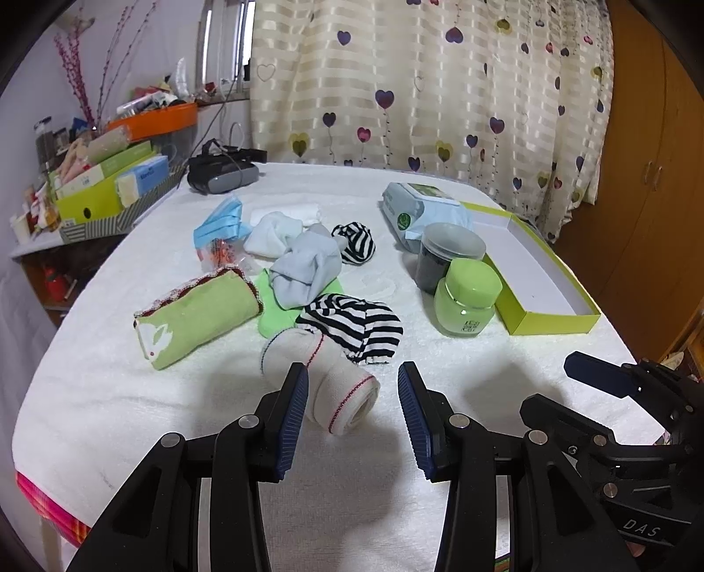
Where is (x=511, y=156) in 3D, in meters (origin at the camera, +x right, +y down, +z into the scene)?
(0.594, -0.526, 0.774)

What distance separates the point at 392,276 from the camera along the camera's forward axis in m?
0.298

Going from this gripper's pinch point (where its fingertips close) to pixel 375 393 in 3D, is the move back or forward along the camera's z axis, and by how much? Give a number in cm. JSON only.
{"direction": "forward", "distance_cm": 3.1}

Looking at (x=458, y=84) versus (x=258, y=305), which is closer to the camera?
(x=258, y=305)

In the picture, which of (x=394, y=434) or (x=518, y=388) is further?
(x=518, y=388)

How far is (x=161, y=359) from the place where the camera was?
0.168m

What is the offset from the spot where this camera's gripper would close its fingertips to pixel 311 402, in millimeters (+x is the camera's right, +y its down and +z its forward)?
(-22, 24, 16)

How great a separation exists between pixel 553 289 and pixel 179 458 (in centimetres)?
43.5

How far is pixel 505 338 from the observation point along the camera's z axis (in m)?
0.241

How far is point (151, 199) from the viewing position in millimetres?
431

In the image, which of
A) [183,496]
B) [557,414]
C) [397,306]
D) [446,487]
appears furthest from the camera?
[397,306]

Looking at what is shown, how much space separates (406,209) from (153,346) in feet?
1.049

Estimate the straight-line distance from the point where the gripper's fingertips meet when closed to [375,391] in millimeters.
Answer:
36

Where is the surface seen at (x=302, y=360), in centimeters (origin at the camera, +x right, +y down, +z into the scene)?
(-2.9, 3.6, 15.5)

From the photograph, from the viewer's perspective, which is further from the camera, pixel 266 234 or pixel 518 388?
pixel 266 234

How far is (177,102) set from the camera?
1.622 feet

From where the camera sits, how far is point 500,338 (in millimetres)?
240

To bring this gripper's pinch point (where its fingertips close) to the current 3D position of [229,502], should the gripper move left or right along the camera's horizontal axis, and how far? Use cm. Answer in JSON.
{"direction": "left", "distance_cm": 2.8}

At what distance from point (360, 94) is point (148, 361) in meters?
0.820

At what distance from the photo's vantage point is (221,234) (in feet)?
0.869

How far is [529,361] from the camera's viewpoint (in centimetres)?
22.0

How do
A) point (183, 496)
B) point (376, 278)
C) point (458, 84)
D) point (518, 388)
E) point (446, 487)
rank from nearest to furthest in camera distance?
1. point (183, 496)
2. point (446, 487)
3. point (518, 388)
4. point (376, 278)
5. point (458, 84)

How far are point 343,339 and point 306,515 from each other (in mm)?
123

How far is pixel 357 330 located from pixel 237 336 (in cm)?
10.2

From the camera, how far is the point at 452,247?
24.8 centimetres

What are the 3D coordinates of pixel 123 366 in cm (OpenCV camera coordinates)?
(-19.9, 5.9, 16.9)

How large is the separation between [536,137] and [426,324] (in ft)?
3.272
